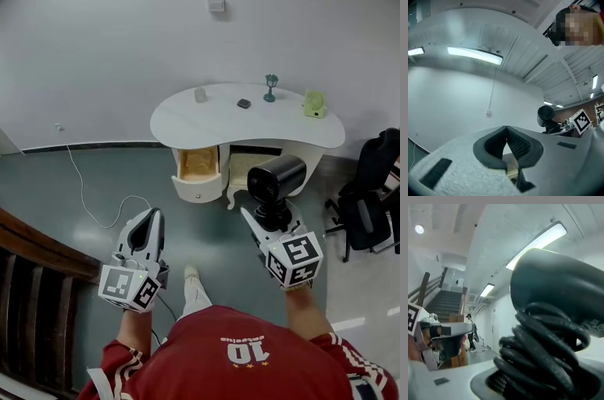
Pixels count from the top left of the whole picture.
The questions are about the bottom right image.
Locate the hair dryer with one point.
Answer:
[571,301]

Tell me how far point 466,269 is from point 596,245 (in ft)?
9.01

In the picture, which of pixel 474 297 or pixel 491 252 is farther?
pixel 474 297

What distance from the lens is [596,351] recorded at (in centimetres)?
51.2

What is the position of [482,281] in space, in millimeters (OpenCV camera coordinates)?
(-779, -649, 3001)

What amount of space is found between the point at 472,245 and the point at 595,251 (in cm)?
203.6

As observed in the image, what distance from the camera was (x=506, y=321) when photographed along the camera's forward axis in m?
2.71

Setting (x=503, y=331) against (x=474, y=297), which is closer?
(x=503, y=331)

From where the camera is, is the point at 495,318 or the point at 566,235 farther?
the point at 495,318

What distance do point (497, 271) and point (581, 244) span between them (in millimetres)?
2016

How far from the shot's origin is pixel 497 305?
351.1cm

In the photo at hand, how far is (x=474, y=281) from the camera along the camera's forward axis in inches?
116.49

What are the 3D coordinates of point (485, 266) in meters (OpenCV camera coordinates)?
(-0.542, -0.860, 2.247)

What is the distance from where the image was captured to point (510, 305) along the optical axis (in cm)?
263.7

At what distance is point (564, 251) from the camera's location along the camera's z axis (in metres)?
1.23

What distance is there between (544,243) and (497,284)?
2265 mm

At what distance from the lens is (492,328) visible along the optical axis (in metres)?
3.70

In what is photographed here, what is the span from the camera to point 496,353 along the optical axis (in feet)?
10.12
